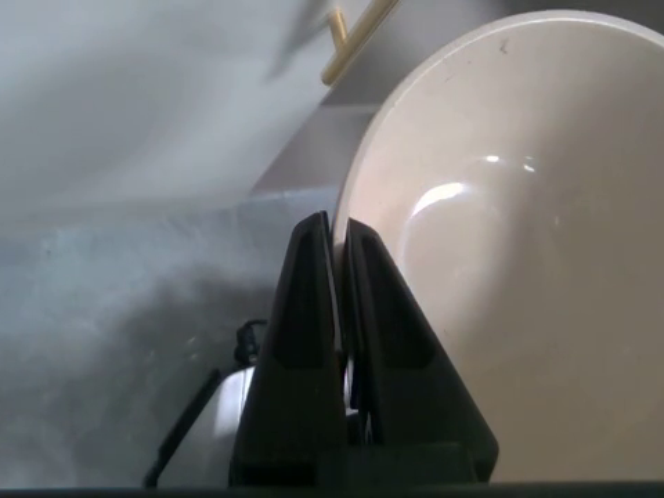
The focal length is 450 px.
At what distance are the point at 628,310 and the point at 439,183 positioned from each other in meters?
0.09

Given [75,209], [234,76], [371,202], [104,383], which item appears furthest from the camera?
[104,383]

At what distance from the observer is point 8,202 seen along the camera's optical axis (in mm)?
445

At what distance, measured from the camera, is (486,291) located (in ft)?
0.60

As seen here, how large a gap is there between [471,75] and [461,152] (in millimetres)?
34

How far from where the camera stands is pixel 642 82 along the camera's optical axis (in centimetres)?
14.8

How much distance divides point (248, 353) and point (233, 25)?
44.9 centimetres

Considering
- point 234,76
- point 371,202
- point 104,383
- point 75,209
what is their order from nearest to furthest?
point 371,202, point 234,76, point 75,209, point 104,383

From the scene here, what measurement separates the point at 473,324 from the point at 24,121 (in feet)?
1.02

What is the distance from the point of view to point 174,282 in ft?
2.48

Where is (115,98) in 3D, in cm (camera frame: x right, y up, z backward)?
(-14.8, 10.3, -29.9)

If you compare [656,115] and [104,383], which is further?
[104,383]

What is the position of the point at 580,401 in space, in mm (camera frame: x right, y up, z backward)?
(90, -56, -168)

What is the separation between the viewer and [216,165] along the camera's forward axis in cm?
49.3

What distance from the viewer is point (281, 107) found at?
38.5cm

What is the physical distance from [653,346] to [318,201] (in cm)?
74.8

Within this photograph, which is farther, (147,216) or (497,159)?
(147,216)

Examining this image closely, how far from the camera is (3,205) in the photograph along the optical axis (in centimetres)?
45.1

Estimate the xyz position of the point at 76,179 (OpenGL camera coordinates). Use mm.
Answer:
(-249, 68, -423)

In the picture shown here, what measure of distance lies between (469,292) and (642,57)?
94 millimetres

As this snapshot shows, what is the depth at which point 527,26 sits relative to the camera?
131 mm

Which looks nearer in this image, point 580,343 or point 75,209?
point 580,343

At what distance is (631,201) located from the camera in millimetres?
172
